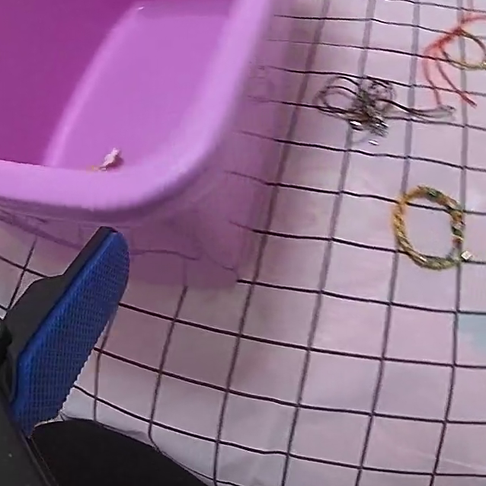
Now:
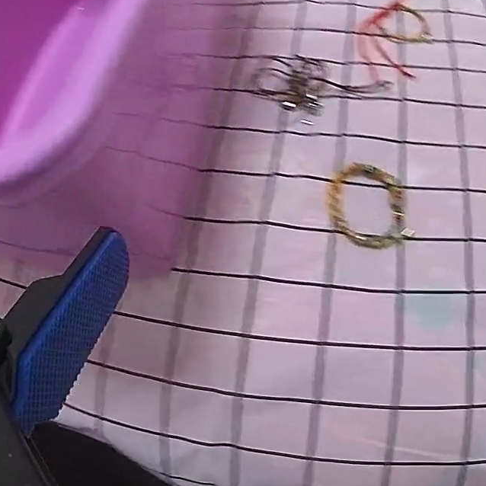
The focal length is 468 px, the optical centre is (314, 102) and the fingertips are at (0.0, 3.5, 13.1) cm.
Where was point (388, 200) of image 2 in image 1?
[450, 223]
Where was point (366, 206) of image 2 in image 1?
[428, 228]
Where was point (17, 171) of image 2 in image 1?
[143, 195]
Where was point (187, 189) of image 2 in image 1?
[256, 202]
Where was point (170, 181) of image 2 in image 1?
[243, 194]
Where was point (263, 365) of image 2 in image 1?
[323, 377]
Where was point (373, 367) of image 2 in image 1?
[429, 383]
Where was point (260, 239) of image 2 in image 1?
[326, 256]
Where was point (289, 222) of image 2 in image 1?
[356, 241]
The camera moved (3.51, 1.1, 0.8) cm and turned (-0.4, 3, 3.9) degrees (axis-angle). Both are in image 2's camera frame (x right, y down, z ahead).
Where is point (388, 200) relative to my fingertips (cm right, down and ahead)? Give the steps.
In image 1: (450, 223)
Lens distortion: too large to triangulate
Depth by eye: about 32.4 cm
Right of the camera: about 5.3 cm
Down from the camera: about 6.9 cm
Offset = (right, down, depth) - fingertips = (5.3, 6.9, 32.4) - (0.0, 3.5, 13.1) = (5.3, 3.4, 19.3) cm
Would closing now pinch that exact spot? no
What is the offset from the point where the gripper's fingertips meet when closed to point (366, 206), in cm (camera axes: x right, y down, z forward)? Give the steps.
In image 1: (428, 228)
Lens distortion: too large to triangulate
Depth by eye: about 32.2 cm
Right of the camera: about 3.7 cm
Down from the camera: about 7.3 cm
Offset = (right, down, depth) - fingertips = (3.7, 7.3, 32.2) - (0.0, 3.5, 13.1) = (3.7, 3.8, 19.1) cm
Would closing now pinch that exact spot? no
